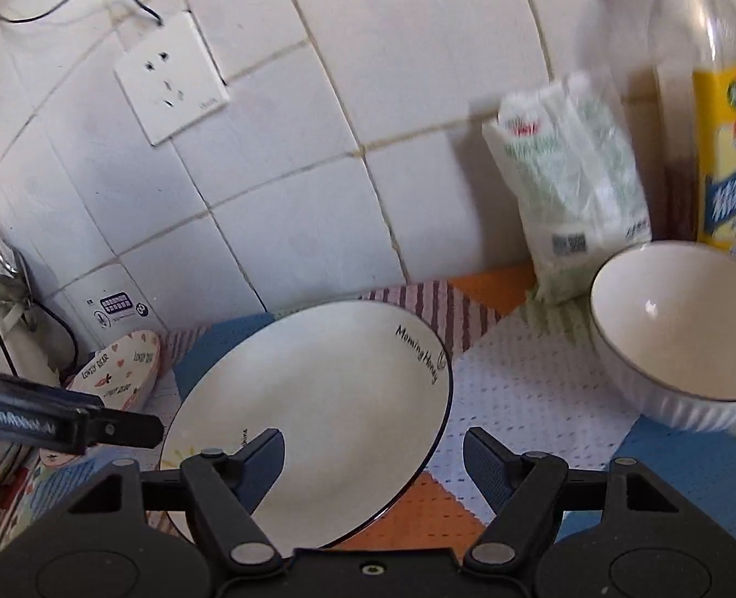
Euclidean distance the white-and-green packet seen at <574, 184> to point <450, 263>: 13.4 centimetres
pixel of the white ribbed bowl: <695, 343>
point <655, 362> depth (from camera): 19.1 centimetres
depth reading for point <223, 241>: 36.7 centimetres
